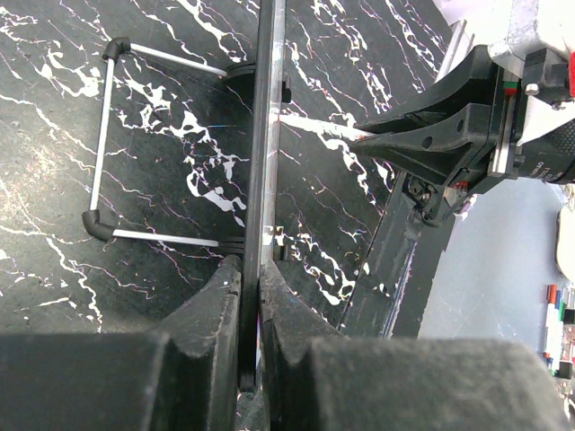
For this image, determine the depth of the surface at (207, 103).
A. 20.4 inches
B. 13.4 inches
B.
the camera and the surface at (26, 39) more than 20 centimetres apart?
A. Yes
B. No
A.
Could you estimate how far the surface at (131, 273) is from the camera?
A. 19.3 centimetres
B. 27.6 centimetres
B.
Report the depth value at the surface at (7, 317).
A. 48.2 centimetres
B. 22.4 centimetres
B.
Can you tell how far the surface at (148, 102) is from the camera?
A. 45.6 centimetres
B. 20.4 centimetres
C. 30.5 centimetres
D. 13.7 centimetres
C.
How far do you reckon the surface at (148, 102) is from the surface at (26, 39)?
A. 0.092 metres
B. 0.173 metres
A.
